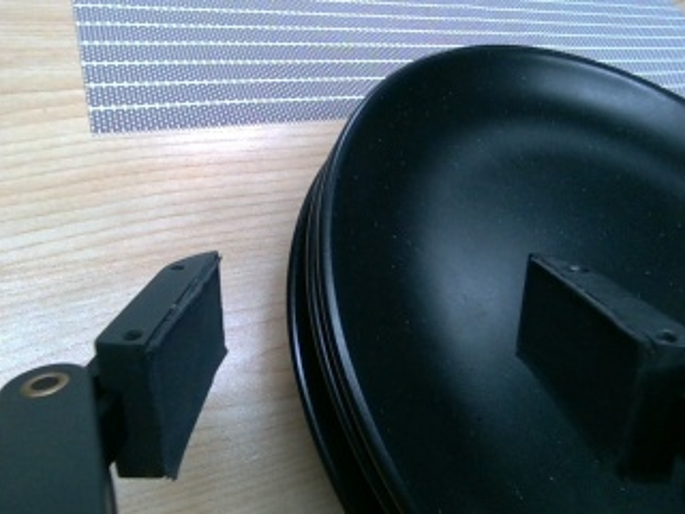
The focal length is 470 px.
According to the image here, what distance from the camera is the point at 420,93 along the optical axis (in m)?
0.16

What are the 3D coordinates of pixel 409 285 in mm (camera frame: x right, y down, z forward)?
(20, 9, 141)

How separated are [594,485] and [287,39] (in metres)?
0.21

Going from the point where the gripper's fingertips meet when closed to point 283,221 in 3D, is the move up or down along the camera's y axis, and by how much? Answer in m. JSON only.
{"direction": "up", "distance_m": 0.020}

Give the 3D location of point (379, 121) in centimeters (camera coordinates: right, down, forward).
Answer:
(1.2, -4.3, 14.7)

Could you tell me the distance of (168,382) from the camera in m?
0.07

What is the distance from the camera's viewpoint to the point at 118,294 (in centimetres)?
13.7

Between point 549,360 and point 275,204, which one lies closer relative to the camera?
point 549,360

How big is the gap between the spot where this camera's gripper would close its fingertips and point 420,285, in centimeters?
3.6

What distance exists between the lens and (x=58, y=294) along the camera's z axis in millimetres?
132

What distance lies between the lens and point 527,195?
180 millimetres

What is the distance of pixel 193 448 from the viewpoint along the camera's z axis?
4.78 inches

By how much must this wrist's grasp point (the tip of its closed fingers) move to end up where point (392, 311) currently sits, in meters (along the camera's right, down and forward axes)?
(0.007, 0.008, 0.016)

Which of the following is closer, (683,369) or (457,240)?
(683,369)

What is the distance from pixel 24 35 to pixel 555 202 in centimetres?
22.0

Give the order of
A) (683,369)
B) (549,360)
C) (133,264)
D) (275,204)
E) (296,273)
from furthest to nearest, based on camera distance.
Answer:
1. (275,204)
2. (133,264)
3. (296,273)
4. (549,360)
5. (683,369)

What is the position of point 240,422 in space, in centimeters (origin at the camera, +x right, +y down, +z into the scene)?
(-2.8, 4.6, 12.8)

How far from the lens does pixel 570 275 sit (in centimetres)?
9.0

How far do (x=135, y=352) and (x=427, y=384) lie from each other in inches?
3.37

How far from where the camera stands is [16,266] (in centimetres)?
13.2

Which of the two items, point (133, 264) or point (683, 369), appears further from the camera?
point (133, 264)

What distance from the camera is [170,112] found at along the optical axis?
0.18 meters

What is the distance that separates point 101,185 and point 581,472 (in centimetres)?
16.9

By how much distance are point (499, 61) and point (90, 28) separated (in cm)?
16.7

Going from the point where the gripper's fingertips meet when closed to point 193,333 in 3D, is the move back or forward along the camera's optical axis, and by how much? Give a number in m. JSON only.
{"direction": "back", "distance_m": 0.034}

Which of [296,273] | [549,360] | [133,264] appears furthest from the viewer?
[133,264]

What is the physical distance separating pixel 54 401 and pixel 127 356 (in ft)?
0.03
